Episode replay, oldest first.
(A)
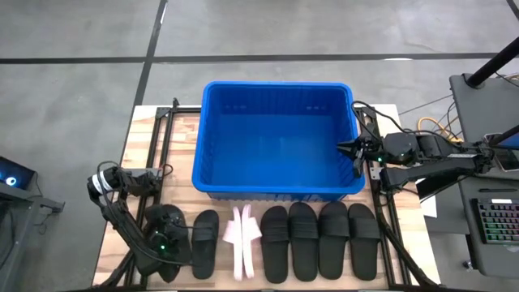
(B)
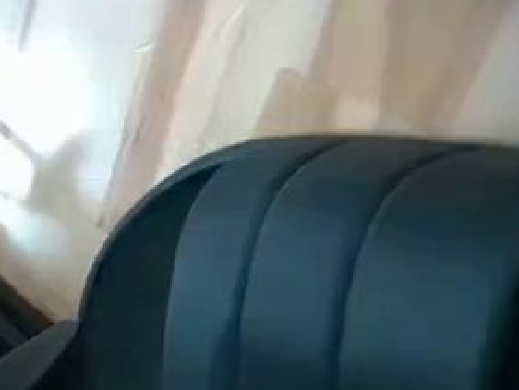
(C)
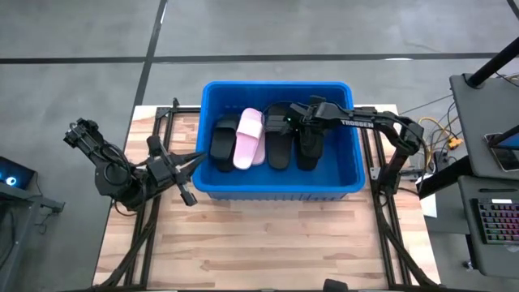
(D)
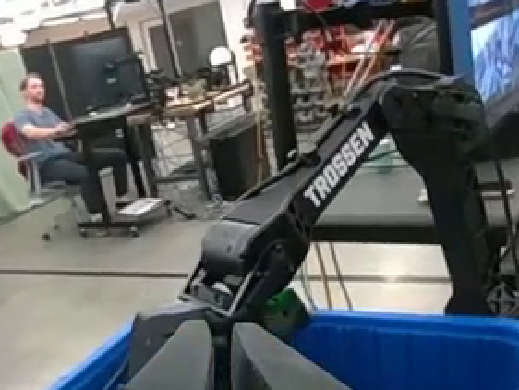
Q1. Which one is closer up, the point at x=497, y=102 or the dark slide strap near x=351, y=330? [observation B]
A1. the dark slide strap near x=351, y=330

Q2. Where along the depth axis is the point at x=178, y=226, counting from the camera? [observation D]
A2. 443.1 centimetres

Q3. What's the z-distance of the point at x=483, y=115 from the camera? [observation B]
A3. 13.1 centimetres

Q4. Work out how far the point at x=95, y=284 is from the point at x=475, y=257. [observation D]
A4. 326.4 centimetres

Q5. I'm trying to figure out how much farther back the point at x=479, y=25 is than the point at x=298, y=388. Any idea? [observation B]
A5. 3.4 centimetres

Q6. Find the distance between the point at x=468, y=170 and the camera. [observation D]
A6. 61.9 centimetres

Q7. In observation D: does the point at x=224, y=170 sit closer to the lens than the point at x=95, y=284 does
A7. no

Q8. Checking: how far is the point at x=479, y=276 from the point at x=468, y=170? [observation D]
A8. 11.8 centimetres

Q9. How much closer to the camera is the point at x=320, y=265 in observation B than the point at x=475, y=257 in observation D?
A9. 55.7 centimetres

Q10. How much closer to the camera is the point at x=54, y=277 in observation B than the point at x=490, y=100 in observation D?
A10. 87.3 centimetres

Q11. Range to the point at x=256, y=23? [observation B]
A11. 15.5 centimetres

